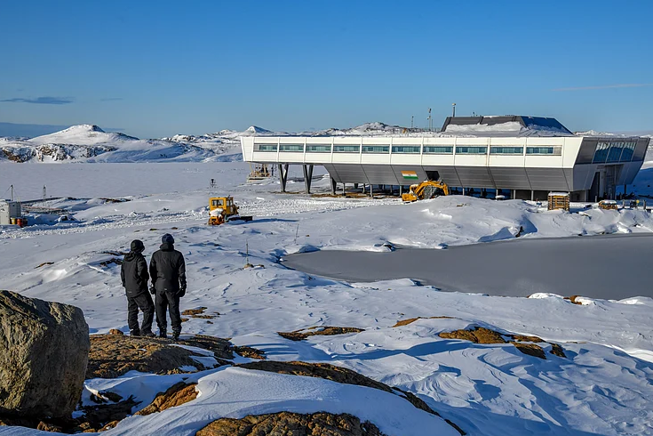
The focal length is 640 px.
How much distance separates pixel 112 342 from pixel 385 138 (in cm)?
4630

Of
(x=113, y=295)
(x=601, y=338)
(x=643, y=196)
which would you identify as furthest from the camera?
(x=643, y=196)

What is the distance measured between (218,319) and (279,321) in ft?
4.72

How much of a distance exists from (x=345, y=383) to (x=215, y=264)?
57.8ft

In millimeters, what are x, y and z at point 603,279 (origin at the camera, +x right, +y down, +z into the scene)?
(10279, 2289, 23853)

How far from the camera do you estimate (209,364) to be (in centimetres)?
848

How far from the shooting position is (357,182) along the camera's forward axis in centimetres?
5842

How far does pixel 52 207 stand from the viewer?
160ft

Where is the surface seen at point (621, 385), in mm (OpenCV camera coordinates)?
(4807, 2729, 10487)

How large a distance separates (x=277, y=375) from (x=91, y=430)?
1.83 m

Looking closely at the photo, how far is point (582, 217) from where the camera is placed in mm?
37677

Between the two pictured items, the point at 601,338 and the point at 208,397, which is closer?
the point at 208,397

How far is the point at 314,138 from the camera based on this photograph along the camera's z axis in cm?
5830

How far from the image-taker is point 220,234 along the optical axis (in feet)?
106

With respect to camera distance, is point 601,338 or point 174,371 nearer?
point 174,371

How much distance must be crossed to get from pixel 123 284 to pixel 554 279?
1781 cm

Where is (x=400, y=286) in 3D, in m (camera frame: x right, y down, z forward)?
(2.52, 2.33, 22.03)

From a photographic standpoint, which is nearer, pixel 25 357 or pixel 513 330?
pixel 25 357

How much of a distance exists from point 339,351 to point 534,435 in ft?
13.5

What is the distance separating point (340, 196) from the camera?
2233 inches

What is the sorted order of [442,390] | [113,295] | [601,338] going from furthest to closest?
1. [113,295]
2. [601,338]
3. [442,390]

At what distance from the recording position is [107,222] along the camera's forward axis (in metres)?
41.3

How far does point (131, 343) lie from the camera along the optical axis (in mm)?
8919
